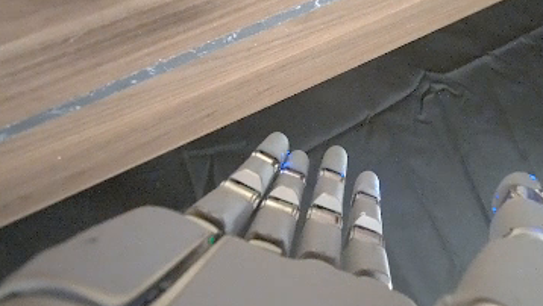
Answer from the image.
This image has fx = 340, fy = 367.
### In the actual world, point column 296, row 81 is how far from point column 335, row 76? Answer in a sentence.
I'd say 9.1 centimetres.

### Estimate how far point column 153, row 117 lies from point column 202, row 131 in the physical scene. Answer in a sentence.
That's roughly 13.4 centimetres.

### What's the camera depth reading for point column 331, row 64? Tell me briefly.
Roughly 47.7 centimetres from the viewpoint.

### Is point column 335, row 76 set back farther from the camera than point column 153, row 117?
yes

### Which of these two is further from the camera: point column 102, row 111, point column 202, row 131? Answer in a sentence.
The farther one is point column 202, row 131.

